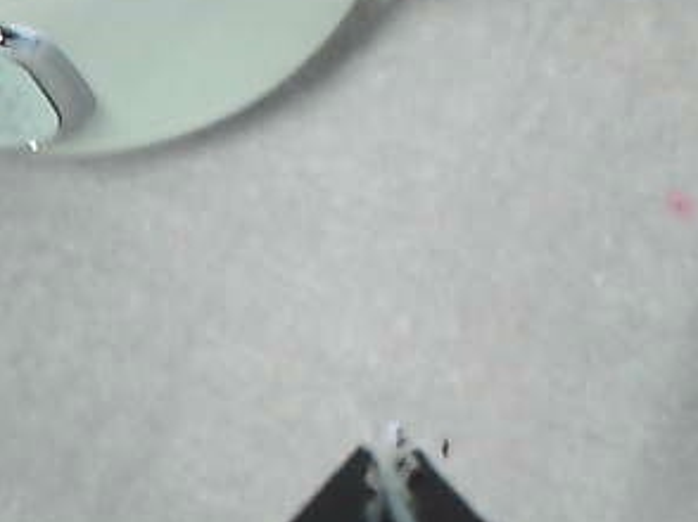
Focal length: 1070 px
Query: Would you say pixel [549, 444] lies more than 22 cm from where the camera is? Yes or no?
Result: Yes
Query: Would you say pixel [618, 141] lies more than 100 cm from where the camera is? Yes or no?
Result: No
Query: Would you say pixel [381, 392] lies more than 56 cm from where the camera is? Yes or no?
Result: No
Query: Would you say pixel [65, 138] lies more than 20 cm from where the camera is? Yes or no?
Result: Yes
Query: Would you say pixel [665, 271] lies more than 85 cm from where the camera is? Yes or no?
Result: No
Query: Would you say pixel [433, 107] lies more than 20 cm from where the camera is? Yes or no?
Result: Yes
